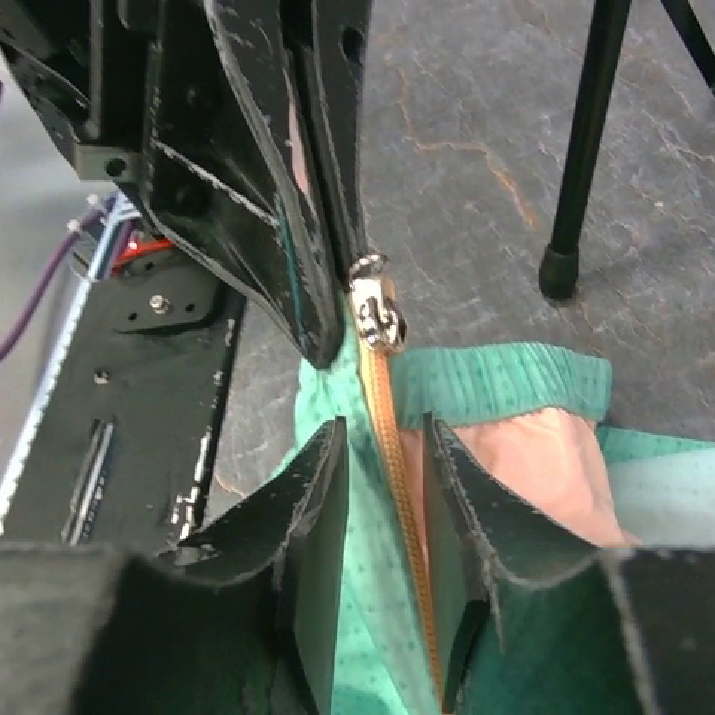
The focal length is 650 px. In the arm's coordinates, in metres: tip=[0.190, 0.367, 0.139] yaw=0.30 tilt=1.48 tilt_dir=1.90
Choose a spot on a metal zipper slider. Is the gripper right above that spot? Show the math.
Metal zipper slider: pixel (379, 321)
Where the gripper would land: (384, 432)
Offset right in the picture ≈ 0.003 m
Offset up in the picture ≈ 0.021 m
Picture right, in the arm's axes = (cos(yaw), sin(yaw)) = (cos(0.30), sin(0.30)) = (0.955, 0.296)
Picture up, in the arm's axes = (-sin(yaw), cos(yaw)) = (-0.296, 0.955)
Move = offset right × picture right + offset up × picture up = 0.003 × (0.955, 0.296) + 0.021 × (-0.296, 0.955) = (-0.003, 0.021) m
Goal = tip + move = (0.190, 0.367) + (-0.003, 0.021) = (0.187, 0.388) m
Distance to move = √((-0.003)² + 0.021²) = 0.021 m
Lined up (within 0.02 m)? 0.021 ≥ 0.02, so no
